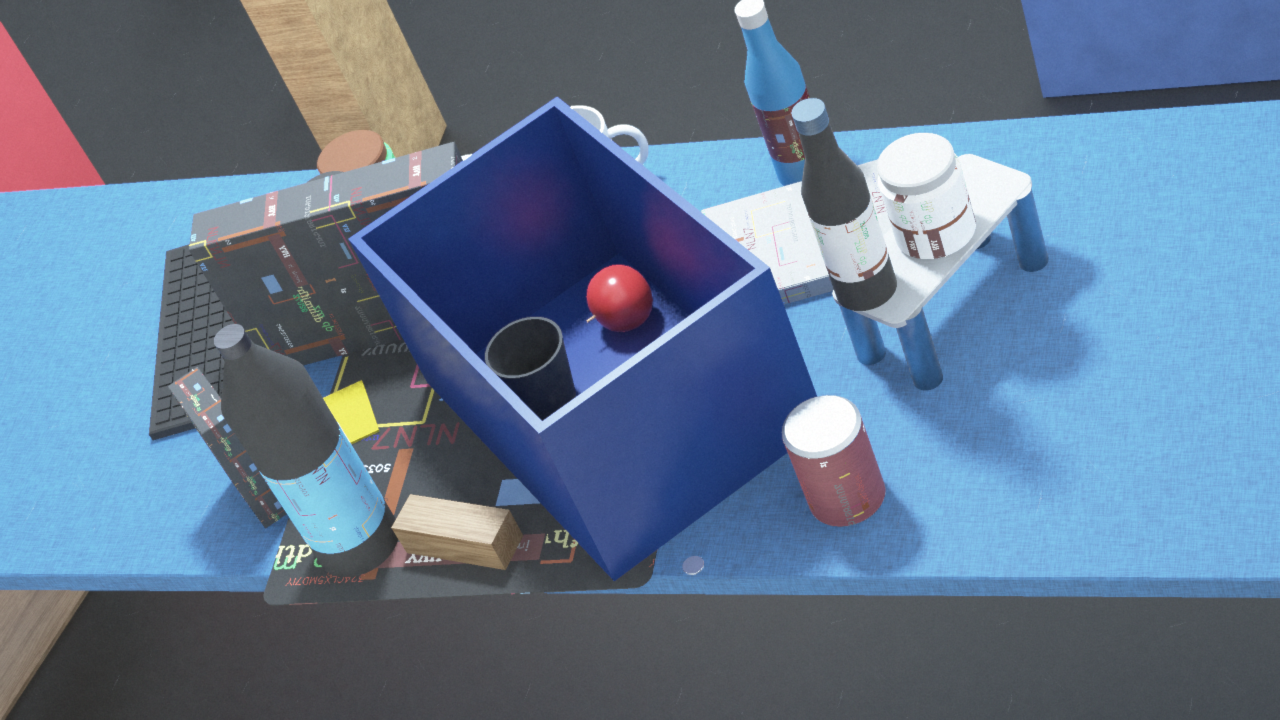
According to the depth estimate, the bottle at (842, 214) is 202 cm from the camera.
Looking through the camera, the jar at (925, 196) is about 207 cm away.
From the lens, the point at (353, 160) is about 247 cm away.
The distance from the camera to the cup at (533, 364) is 230 cm.
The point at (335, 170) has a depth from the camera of 247 cm.
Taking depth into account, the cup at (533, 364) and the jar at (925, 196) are 47 cm apart.
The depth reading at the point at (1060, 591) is 197 cm.
